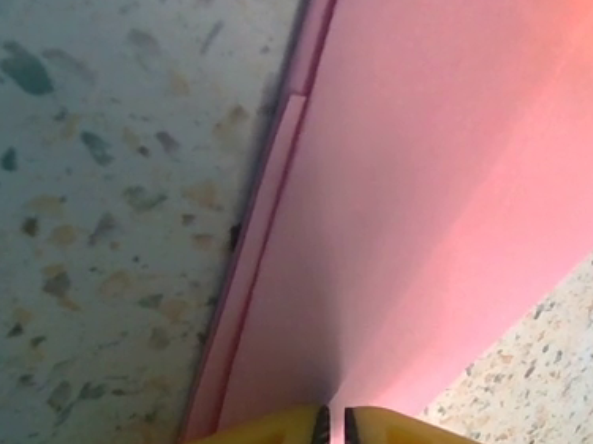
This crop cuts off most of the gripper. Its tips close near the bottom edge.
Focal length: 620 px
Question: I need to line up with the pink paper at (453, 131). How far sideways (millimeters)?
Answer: Right: 16 millimeters

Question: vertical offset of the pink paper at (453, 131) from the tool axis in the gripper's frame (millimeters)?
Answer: Up: 43 millimeters

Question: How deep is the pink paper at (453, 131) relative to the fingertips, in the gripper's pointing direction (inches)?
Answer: 0.6 inches

